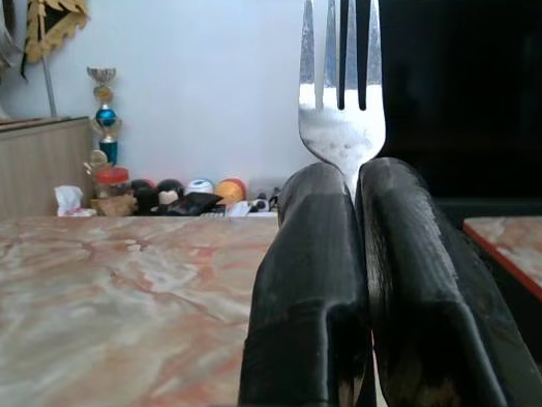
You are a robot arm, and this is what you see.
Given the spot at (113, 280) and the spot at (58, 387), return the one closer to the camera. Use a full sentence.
From the camera's viewpoint, the closer of the spot at (113, 280) and the spot at (58, 387) is the spot at (58, 387).

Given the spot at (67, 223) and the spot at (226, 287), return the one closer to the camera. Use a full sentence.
From the camera's viewpoint, the closer of the spot at (67, 223) and the spot at (226, 287) is the spot at (226, 287).

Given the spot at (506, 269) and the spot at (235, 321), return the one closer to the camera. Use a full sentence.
From the camera's viewpoint, the closer of the spot at (506, 269) and the spot at (235, 321) is the spot at (235, 321).

